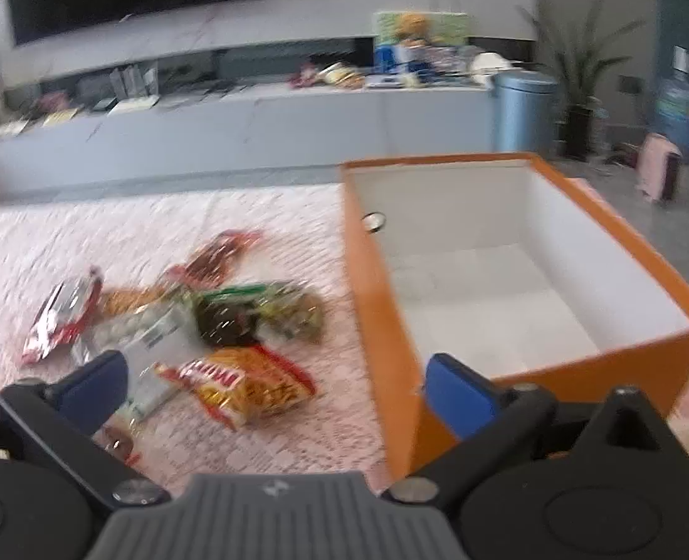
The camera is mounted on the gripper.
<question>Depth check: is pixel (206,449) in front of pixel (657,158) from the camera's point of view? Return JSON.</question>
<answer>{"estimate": true}</answer>
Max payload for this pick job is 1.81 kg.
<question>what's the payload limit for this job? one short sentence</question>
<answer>The payload limit is 1.81 kg.</answer>
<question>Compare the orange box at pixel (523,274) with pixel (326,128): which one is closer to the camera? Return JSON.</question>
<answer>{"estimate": "orange box at pixel (523,274)"}</answer>
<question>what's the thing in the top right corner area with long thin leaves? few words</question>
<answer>A potted plant</answer>
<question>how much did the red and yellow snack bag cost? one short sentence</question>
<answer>I can't tell its price from the photo.</answer>
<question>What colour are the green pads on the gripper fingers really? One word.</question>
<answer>Blue</answer>
